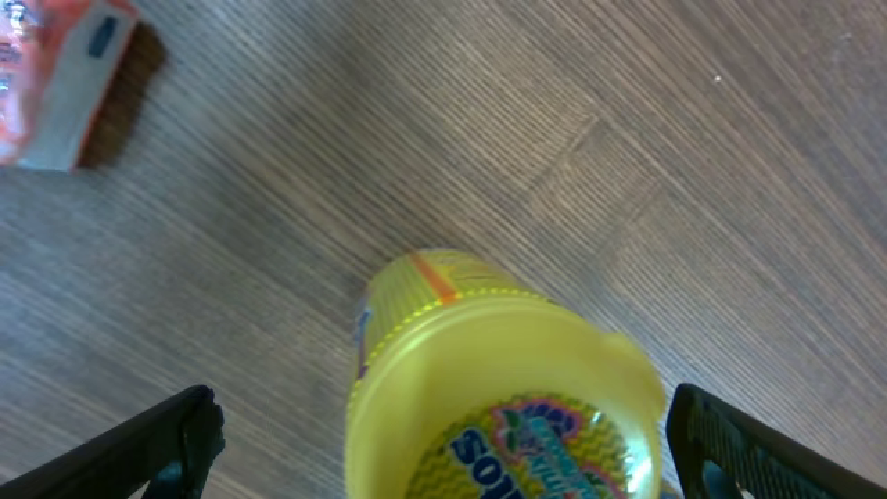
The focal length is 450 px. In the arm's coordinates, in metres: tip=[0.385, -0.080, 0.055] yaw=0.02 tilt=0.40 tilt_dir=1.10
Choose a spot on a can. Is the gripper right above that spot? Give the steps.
Can: pixel (506, 402)
Where the gripper would land: (440, 409)
Error right in the image: about 0.004 m
Error up in the image: about 0.014 m
Image right, in the arm's axes = (cos(yaw), sin(yaw)) = (cos(0.02), sin(0.02)) = (1.000, 0.020)
Image up, in the arm's axes = (-sin(yaw), cos(yaw)) = (-0.020, 1.000)
Move = error right * image right + error up * image up = 0.004 * (1.000, 0.020) + 0.014 * (-0.020, 1.000) = (0.004, 0.014) m
Goal = tip + move = (0.385, -0.080) + (0.004, 0.014) = (0.389, -0.066) m
Length of the move = sqrt(0.004^2 + 0.014^2) = 0.015 m
Lined up (within 0.02 m)? 0.015 < 0.02, so yes
